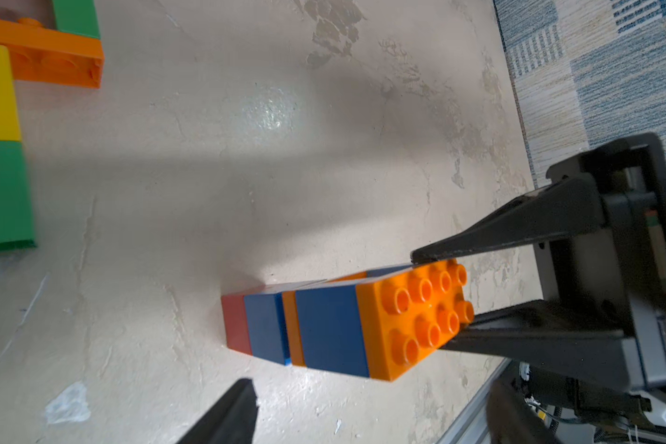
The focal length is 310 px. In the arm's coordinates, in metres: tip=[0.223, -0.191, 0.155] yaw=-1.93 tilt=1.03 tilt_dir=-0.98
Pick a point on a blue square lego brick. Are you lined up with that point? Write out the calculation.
Blue square lego brick: pixel (330, 330)
Spot straight below the gripper: (218, 360)
Gap right in the picture: about 0.006 m
Gap up in the picture: about 0.017 m
Picture right, in the arm's axes = (cos(yaw), sin(yaw)) = (cos(-1.93), sin(-1.93)) = (-0.352, -0.936)
Picture up, in the arm's axes = (-sin(yaw), cos(yaw)) = (0.936, -0.352)
Move = gap right * picture right + gap up * picture up = 0.006 * (-0.352, -0.936) + 0.017 * (0.936, -0.352) = (0.014, -0.012) m
Goal = tip + move = (0.223, -0.191) + (0.014, -0.012) = (0.237, -0.203) m
Length of the move = sqrt(0.014^2 + (-0.012)^2) = 0.018 m
Lined up (within 0.02 m)? 0.018 < 0.02, so yes
